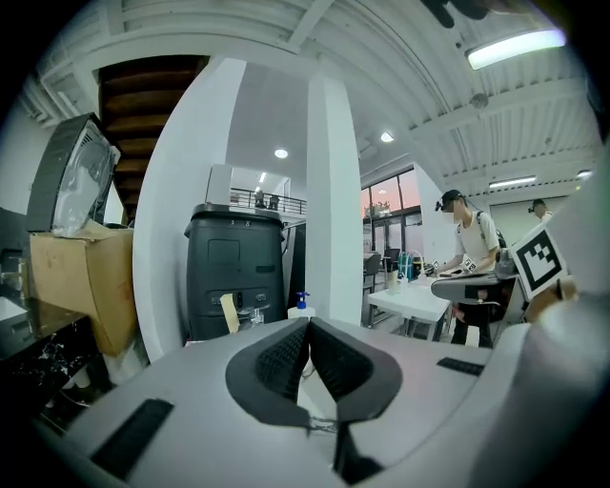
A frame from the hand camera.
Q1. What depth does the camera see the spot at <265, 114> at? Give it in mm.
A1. 3251 millimetres

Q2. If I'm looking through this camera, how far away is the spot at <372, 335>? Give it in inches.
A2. 2.8 inches

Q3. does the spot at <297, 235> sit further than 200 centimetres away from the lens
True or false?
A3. False

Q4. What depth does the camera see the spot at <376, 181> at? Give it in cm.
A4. 573.5 centimetres

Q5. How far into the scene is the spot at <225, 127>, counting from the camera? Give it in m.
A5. 1.756 metres

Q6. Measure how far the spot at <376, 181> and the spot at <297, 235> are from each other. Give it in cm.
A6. 619.9 centimetres

